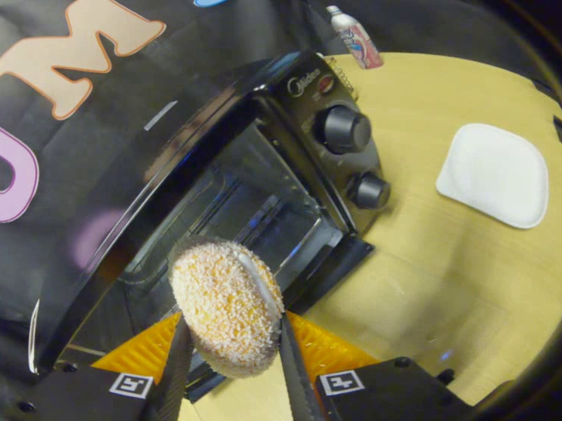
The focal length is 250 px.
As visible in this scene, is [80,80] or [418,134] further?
[80,80]

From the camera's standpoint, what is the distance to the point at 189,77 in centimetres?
47.3

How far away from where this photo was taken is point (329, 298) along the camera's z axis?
0.217 metres

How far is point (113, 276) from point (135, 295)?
21.9 centimetres

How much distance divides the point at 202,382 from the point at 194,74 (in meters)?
0.657

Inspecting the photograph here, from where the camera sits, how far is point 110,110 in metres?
0.399

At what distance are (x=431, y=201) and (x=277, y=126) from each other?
0.195m

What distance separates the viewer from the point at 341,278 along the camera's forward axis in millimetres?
201

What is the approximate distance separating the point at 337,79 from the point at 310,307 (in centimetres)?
19.9

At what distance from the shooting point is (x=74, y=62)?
0.282m

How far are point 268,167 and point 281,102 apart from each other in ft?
0.250

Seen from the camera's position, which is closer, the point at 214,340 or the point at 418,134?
the point at 214,340

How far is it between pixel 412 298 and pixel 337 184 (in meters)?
0.132

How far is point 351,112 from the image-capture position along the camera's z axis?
130 millimetres

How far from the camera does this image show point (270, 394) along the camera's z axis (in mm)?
169

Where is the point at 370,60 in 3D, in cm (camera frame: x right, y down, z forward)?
(21.5, -37.3, 41.7)

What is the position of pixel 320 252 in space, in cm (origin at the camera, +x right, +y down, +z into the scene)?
(3.6, 4.2, 21.1)

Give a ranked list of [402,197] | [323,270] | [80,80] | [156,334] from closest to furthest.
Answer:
[156,334] → [323,270] → [402,197] → [80,80]

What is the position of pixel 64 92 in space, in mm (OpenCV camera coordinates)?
(-435, -303, 306)

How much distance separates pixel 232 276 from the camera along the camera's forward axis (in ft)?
0.381

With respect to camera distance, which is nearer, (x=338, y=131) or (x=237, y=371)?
(x=237, y=371)

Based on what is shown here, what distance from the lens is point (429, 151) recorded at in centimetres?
26.0

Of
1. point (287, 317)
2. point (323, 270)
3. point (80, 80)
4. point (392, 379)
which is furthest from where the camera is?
point (80, 80)
